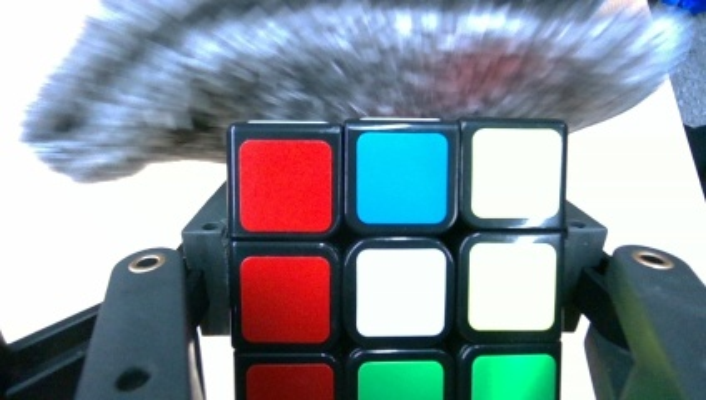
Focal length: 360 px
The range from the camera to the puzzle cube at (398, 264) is 6.9 cm.
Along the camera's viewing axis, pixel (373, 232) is 7.0 cm out.
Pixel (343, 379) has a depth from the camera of 7.2 cm.
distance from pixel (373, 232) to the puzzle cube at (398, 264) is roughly 0.8 cm
